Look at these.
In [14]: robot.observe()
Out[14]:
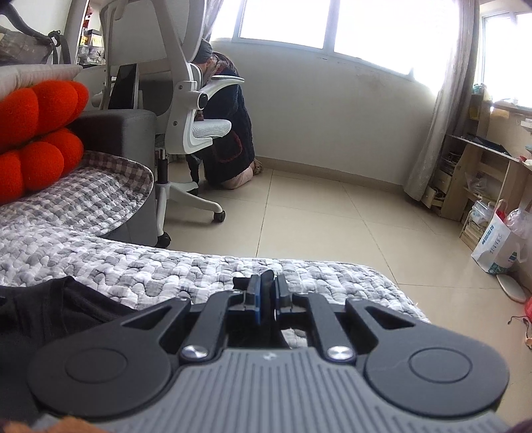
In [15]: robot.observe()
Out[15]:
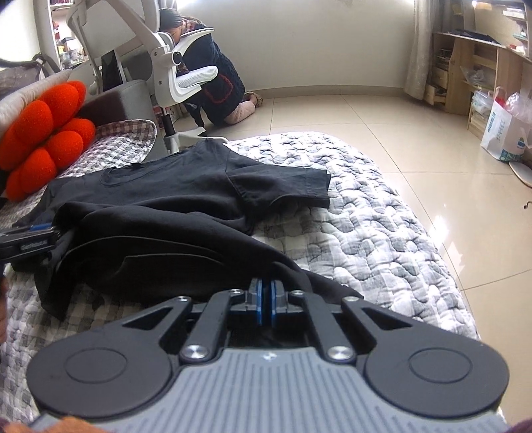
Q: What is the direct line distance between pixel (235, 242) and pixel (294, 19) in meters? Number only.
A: 2.04
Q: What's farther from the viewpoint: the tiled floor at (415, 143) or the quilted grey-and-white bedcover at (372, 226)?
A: tiled floor
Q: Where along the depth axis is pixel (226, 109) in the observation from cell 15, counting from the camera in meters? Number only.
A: 1.34
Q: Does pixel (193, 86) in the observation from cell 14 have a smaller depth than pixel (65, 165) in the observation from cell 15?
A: No.
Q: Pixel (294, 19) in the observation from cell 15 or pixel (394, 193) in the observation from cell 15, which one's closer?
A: pixel (394, 193) in the observation from cell 15
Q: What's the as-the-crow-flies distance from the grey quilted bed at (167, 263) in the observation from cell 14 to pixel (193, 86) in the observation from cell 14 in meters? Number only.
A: 0.62
